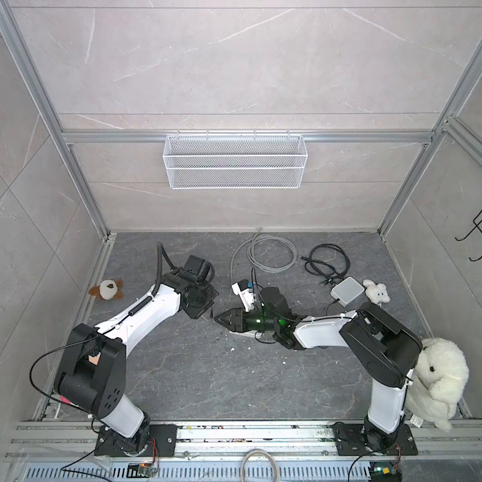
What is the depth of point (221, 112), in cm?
89.2
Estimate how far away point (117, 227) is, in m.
1.252
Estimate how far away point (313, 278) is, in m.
1.083
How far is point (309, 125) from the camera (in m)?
0.929
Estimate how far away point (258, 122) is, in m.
0.920
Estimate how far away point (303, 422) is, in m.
0.785
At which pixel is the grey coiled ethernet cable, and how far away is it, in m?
(269, 253), 1.161 m
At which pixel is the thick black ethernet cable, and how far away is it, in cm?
(328, 260), 113.1 cm
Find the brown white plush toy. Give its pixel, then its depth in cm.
(108, 289), 101.3 cm
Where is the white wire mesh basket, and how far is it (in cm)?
(186, 154), 94.2 cm
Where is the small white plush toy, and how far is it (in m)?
(377, 293), 1.003 m
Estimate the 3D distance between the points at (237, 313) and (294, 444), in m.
0.359
